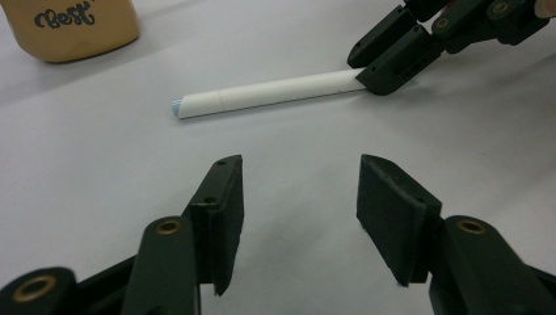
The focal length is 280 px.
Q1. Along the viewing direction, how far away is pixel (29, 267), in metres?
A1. 0.121m.

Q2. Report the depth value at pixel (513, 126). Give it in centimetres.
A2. 15.5cm.

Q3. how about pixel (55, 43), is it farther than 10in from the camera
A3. No.

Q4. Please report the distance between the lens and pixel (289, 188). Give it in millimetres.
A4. 138mm.

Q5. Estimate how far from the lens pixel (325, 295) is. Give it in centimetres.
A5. 11.1cm.

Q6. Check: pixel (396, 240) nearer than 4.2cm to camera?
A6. No.

